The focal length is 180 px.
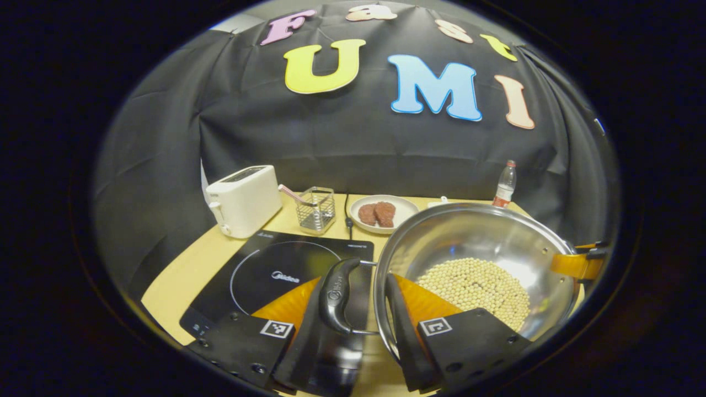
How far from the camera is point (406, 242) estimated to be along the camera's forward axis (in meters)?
0.199

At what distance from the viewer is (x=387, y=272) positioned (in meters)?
0.146

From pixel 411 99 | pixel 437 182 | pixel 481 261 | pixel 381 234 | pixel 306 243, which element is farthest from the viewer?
pixel 437 182

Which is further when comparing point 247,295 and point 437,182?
point 437,182

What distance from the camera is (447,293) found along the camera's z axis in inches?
6.60

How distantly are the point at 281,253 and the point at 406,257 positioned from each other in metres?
0.260

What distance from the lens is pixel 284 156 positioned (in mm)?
726

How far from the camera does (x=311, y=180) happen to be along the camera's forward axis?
76.3 cm

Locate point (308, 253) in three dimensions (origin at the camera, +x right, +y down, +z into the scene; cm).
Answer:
(-9.3, 12.3, 34.5)

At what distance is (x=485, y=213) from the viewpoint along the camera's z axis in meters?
0.216

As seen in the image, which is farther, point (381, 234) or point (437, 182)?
point (437, 182)

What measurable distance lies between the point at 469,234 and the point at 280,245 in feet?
1.230

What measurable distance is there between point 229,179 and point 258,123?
0.379m

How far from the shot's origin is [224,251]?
1.305 ft

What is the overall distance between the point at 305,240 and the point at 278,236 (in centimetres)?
7.4

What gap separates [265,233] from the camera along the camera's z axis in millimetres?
405

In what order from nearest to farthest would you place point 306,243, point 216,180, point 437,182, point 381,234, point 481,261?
point 481,261 → point 306,243 → point 381,234 → point 437,182 → point 216,180

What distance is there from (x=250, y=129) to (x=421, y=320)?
91.6 centimetres

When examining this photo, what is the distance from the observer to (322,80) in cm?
55.8

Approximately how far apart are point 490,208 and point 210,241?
740 mm

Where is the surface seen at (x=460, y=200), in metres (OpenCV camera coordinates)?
(0.485, -0.002, 0.686)

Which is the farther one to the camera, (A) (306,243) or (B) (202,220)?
(B) (202,220)

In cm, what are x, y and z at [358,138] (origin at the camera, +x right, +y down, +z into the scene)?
(2.2, -28.6, 66.1)
